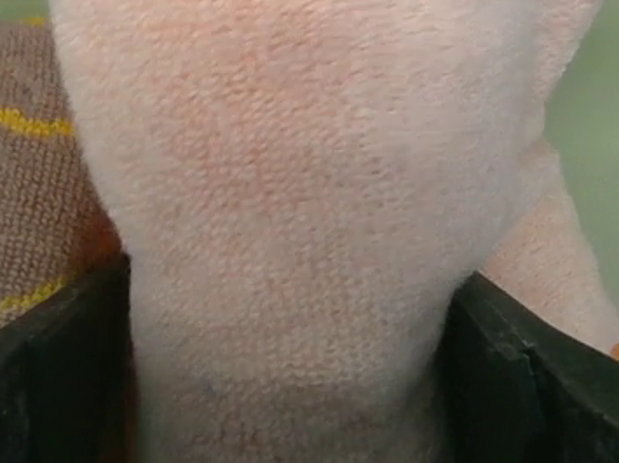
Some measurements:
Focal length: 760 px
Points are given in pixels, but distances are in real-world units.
Now find how far the spot at pixel 164,195 is from the spot at pixel 537,14.
65 millimetres.
What is the depth value of the spot at pixel 86,401?
122 millimetres.
What depth would a depth sensor at the camera report for the spot at pixel 164,195?
110 millimetres.
From the viewpoint of this shot, is the spot at pixel 182,232 under 200 millimetres away?
Yes.
Along the viewing direction, how far away is the spot at pixel 475,411?
115 millimetres.
What is the distance between the camera and the spot at pixel 443,216?
113 millimetres.
